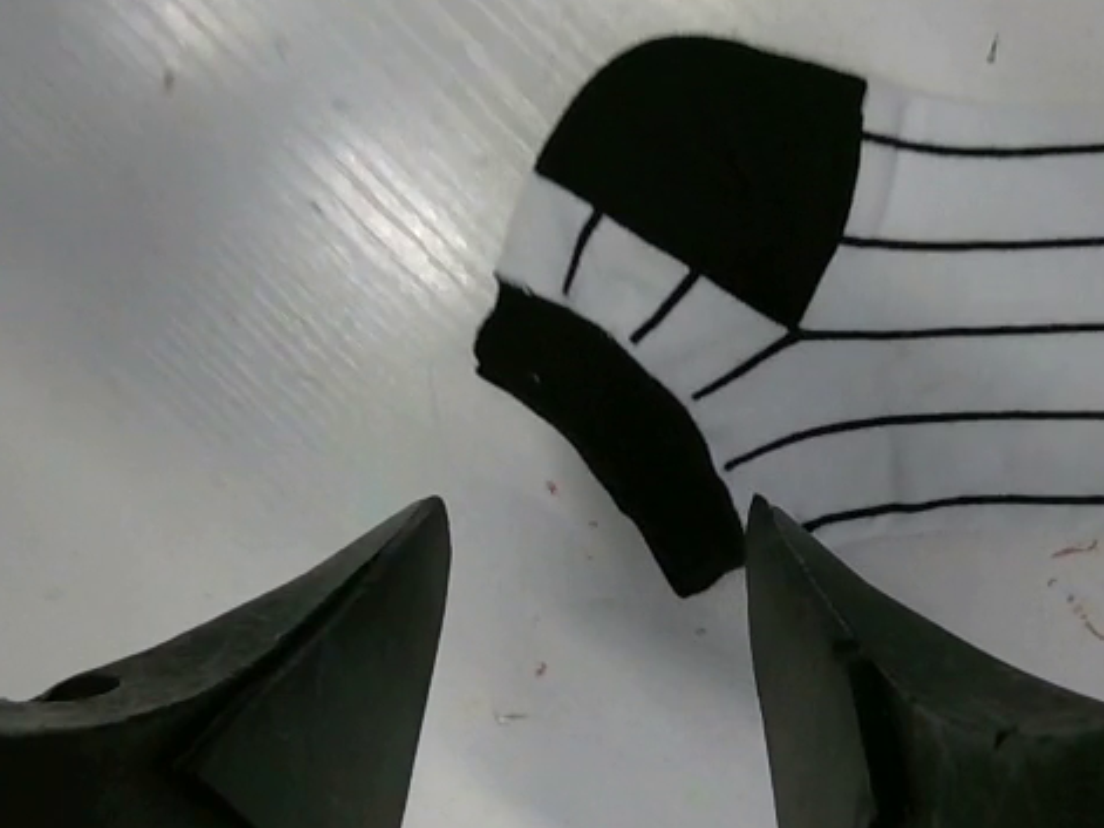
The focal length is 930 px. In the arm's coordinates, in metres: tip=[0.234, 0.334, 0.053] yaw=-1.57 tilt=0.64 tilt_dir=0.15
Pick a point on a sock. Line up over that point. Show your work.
Sock: pixel (880, 308)
Spot straight below the gripper: (622, 454)
Error right in the picture ~ 0.049 m
Error up in the picture ~ 0.031 m
Picture right, in the arm's axes = (cos(yaw), sin(yaw)) = (cos(-1.57), sin(-1.57)) = (0.001, -1.000)
Picture up, in the arm's axes = (-sin(yaw), cos(yaw)) = (1.000, 0.001)
Move = error right * picture right + error up * picture up = 0.049 * (0.001, -1.000) + 0.031 * (1.000, 0.001) = (0.031, -0.049) m
Goal = tip + move = (0.234, 0.334) + (0.031, -0.049) = (0.265, 0.285) m
Distance to move = sqrt(0.031**2 + (-0.049)**2) = 0.058 m
Lined up before the move (within 0.02 m)? 0.058 >= 0.02, so no
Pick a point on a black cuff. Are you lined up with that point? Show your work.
Black cuff: pixel (542, 350)
Spot straight below the gripper: (622, 454)
Error right in the picture ~ -0.016 m
Error up in the picture ~ 0.021 m
Picture right, in the arm's axes = (cos(yaw), sin(yaw)) = (cos(-1.57), sin(-1.57)) = (0.001, -1.000)
Picture up, in the arm's axes = (-sin(yaw), cos(yaw)) = (1.000, 0.001)
Move = error right * picture right + error up * picture up = -0.016 * (0.001, -1.000) + 0.021 * (1.000, 0.001) = (0.021, 0.016) m
Goal = tip + move = (0.234, 0.334) + (0.021, 0.016) = (0.255, 0.350) m
Distance to move = sqrt(0.021**2 + 0.016**2) = 0.026 m
Lined up (within 0.02 m)? 0.026 >= 0.02, so no
